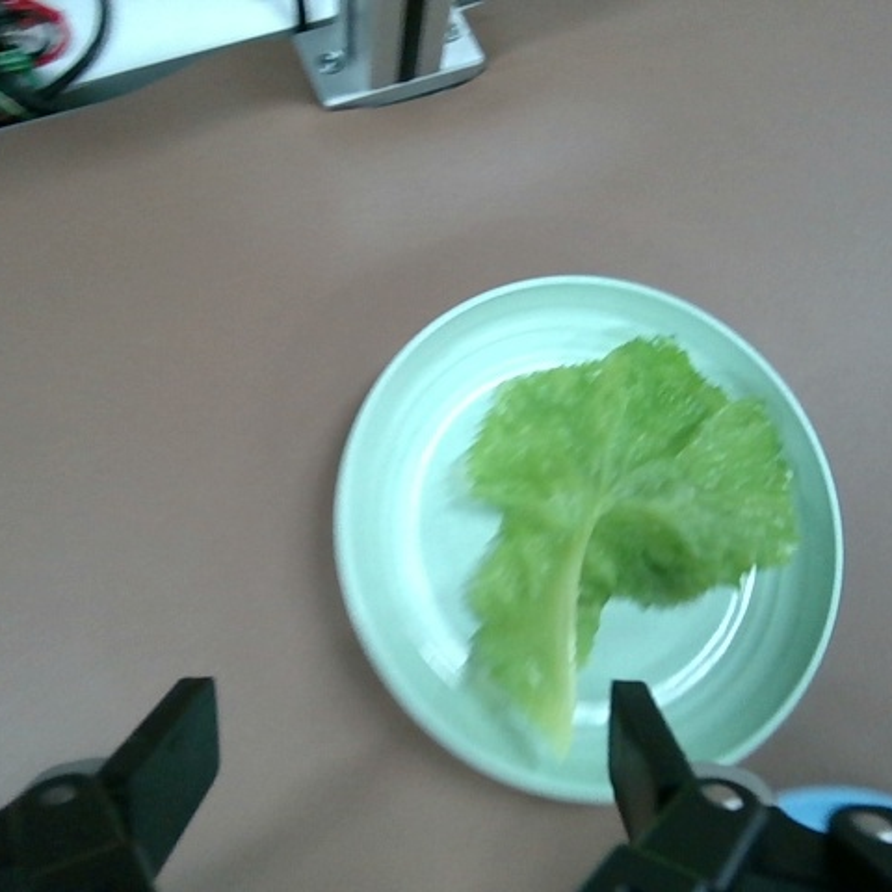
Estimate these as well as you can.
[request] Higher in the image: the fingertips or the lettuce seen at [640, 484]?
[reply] The lettuce seen at [640, 484].
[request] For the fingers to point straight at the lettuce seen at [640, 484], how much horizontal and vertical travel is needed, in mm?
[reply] Right: 81 mm, up: 40 mm.
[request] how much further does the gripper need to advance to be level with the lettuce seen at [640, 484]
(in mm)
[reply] About 120 mm.
